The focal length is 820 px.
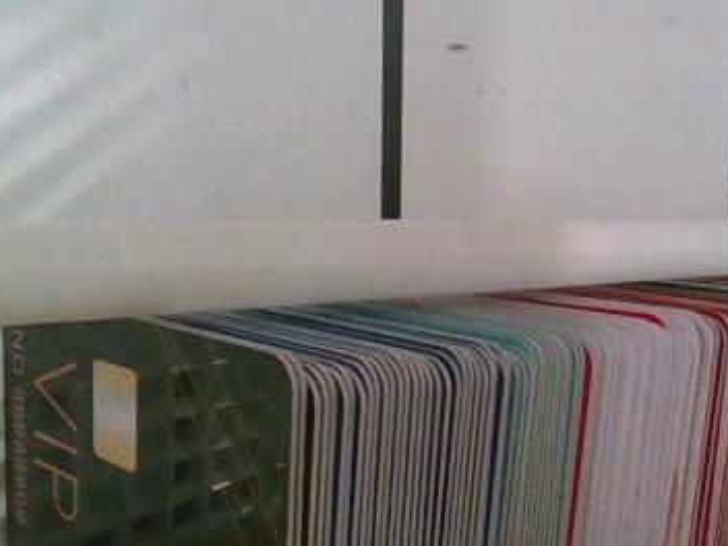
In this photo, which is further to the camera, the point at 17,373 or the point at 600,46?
the point at 600,46

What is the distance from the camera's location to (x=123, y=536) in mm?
83

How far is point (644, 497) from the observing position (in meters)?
0.093

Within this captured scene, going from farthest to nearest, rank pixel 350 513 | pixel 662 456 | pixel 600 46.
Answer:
pixel 600 46, pixel 662 456, pixel 350 513

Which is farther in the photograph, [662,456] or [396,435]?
[662,456]

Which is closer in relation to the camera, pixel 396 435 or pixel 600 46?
pixel 396 435

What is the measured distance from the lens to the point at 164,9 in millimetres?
115

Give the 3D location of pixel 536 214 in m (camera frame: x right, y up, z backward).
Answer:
(0.033, 0.011, -0.155)

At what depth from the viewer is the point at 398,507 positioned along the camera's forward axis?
7.4 cm

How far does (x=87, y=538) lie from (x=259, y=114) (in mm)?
64

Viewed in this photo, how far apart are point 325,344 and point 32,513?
0.048 metres

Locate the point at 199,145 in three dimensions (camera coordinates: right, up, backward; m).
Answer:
(-0.023, 0.018, -0.119)

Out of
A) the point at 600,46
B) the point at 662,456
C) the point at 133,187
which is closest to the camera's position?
the point at 662,456

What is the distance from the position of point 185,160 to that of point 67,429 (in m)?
0.044

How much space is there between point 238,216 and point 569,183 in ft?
0.227

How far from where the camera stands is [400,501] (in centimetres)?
7.4

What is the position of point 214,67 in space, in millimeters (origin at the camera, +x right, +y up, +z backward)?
(-21, 29, -119)

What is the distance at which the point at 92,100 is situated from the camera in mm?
111

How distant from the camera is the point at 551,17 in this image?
0.152 m

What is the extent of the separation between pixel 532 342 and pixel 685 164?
0.113 meters

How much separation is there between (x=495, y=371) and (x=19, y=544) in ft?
0.215

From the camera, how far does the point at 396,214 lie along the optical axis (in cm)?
13.8

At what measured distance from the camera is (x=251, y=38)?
4.79 inches
